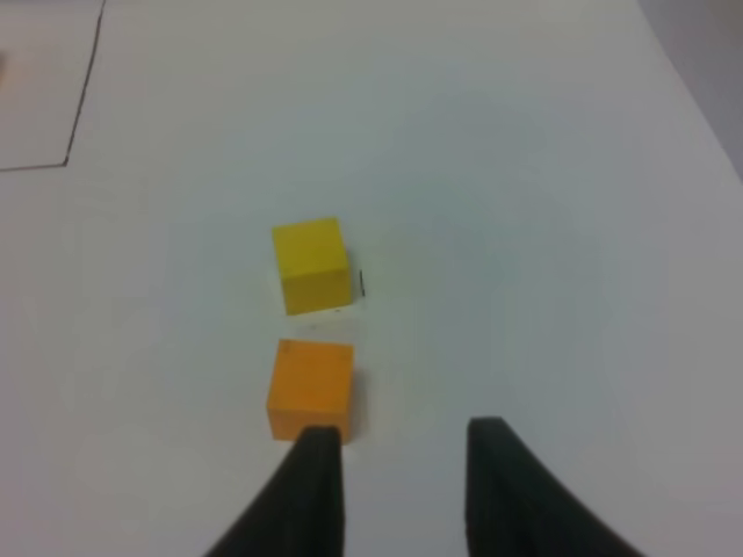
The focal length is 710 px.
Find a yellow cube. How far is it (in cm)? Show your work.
Pixel: (310, 250)
Edge pixels: (305, 222), (321, 308)
Span in pixels = √((321 - 305)² + (308 - 222)²) = 87 px
True span ≈ 5.4 cm
Distance = focal length · true span / span in pixels = 710 · 5.4 / 87 = 44.1 cm
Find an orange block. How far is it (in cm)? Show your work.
Pixel: (314, 371)
Edge pixels: (271, 389), (351, 393)
Span in pixels = √((351 - 271)² + (393 - 389)²) = 80 px
True span ≈ 4.1 cm
Distance = focal length · true span / span in pixels = 710 · 4.1 / 80 = 36.4 cm
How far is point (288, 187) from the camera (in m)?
0.502
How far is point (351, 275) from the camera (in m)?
0.453
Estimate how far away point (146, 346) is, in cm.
41.7
